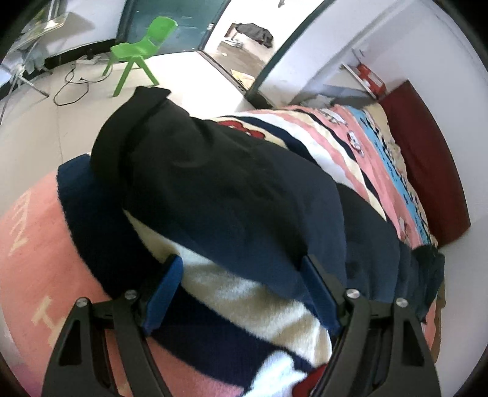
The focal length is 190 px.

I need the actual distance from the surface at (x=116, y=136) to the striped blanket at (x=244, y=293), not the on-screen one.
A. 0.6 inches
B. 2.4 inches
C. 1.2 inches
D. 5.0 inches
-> D
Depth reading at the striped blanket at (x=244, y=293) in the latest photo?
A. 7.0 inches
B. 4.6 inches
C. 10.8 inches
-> B
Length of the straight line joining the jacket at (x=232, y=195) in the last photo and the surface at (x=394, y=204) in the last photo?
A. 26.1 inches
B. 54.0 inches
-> A
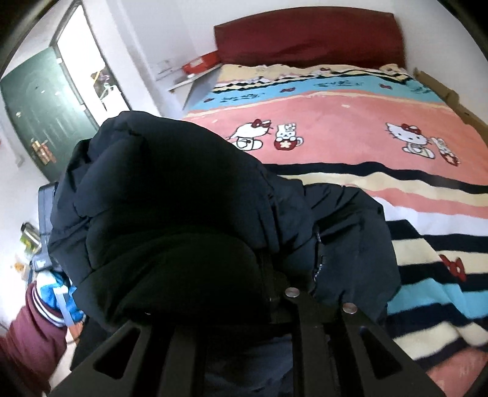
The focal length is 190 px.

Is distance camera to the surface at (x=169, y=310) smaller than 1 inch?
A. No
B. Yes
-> A
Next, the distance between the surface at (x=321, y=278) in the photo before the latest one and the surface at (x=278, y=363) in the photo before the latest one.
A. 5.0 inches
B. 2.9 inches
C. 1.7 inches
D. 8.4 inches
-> B
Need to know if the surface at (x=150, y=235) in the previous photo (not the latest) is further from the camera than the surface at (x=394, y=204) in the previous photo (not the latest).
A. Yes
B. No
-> B
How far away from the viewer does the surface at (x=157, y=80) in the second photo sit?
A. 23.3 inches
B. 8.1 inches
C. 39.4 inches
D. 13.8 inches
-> C
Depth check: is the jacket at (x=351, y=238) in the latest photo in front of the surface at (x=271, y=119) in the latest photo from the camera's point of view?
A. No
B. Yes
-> B
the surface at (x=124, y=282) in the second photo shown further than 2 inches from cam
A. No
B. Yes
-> B
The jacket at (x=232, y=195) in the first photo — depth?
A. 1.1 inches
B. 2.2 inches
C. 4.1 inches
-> C
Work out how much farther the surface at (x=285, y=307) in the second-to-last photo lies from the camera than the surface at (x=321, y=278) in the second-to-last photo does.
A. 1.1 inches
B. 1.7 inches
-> B
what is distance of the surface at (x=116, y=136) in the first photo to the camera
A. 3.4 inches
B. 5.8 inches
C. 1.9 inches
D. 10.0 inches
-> A
